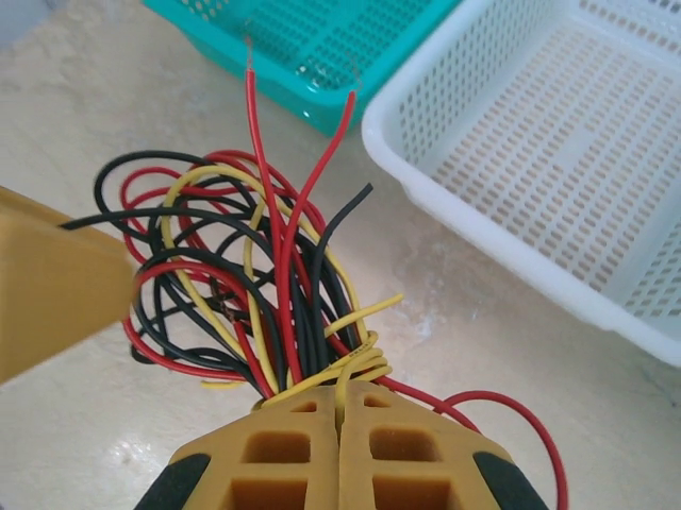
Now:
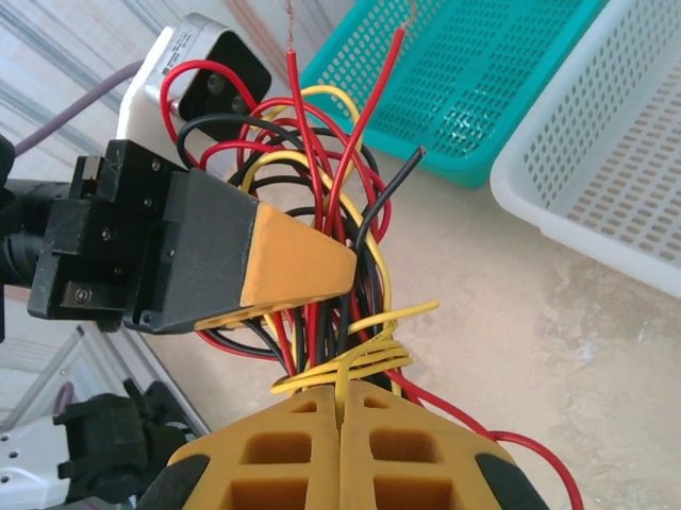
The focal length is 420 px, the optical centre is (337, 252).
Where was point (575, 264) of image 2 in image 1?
[425, 236]
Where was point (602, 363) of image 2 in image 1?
[438, 341]
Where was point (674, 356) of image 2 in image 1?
[499, 335]
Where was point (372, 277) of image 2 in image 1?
moved
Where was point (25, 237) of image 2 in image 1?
out of view
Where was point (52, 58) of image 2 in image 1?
out of view
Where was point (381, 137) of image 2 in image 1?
[235, 44]
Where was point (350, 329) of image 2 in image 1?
moved
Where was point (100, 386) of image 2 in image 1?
out of view
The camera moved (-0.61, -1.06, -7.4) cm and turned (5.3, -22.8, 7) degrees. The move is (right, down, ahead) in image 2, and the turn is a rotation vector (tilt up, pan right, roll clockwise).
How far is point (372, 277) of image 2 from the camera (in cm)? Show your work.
In image 1: it moved, so can't triangulate
Estimated depth ≈ 15.3 cm
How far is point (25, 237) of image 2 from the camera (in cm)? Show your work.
In image 1: out of view, so can't triangulate
Estimated depth ≈ 18.4 cm
